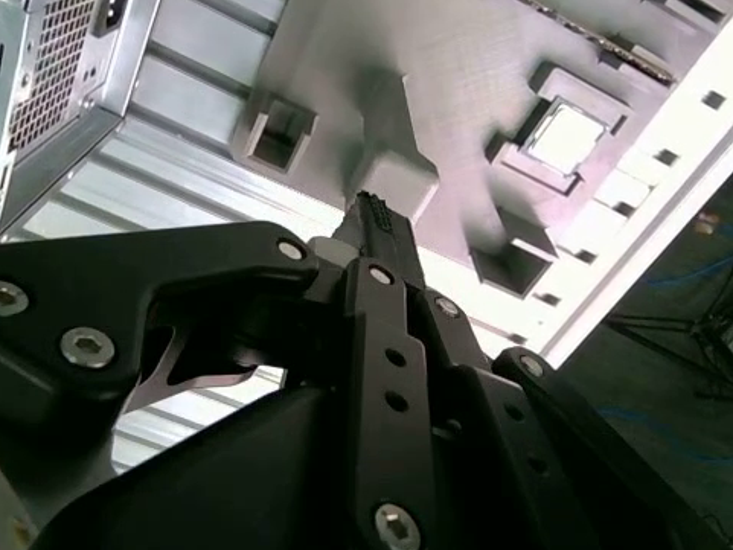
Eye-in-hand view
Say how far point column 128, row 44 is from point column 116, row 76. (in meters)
Approximately 0.020 m.
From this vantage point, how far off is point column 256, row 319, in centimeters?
Approximately 11.2 cm.
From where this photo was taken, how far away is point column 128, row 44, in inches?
Approximately 13.0 in.
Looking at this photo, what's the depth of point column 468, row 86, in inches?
Approximately 13.8 in.
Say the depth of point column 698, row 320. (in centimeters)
Approximately 139.7 cm.
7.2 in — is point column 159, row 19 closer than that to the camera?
No.
